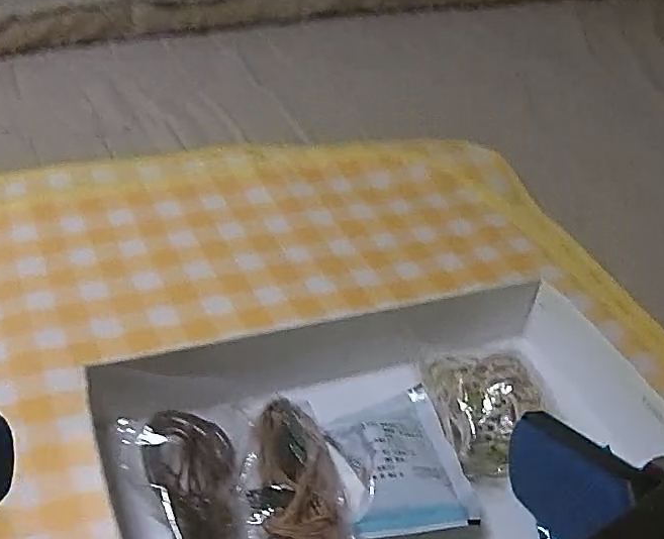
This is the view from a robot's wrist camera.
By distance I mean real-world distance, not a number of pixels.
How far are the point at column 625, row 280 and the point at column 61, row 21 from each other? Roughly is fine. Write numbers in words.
sixty-seven centimetres
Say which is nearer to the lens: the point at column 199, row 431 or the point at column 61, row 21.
the point at column 199, row 431
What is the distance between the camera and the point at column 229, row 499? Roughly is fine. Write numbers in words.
thirty-seven centimetres
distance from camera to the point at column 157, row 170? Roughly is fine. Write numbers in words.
sixty-two centimetres
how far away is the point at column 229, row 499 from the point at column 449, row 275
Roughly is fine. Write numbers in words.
twenty-eight centimetres
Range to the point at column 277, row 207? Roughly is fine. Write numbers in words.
sixty-one centimetres
